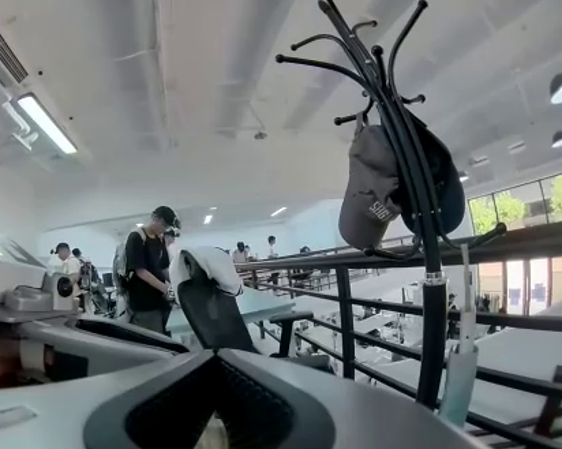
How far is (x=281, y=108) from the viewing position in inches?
148.76

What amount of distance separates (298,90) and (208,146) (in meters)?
2.010

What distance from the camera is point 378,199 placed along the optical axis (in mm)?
439

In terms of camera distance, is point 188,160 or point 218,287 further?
point 188,160

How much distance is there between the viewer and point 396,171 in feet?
1.436

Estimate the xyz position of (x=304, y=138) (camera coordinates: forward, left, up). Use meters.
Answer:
(4.943, -0.621, 2.031)

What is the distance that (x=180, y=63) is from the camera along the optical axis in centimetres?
209.9

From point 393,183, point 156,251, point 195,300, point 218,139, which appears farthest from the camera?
point 218,139

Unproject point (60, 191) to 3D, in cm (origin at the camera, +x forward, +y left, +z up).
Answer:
(261.0, 428.3, 85.7)

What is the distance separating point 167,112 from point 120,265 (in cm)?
233.6

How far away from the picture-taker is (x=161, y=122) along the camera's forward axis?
9.220 feet

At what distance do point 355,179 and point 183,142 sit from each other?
4.185 m

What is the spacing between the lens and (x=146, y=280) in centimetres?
183.1

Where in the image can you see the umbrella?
[456,378]

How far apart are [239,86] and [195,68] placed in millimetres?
760

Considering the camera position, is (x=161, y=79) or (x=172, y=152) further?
(x=172, y=152)

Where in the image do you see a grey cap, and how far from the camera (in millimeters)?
(370, 194), 448 millimeters

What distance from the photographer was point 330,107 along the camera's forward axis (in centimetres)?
404.0

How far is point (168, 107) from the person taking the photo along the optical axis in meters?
2.560
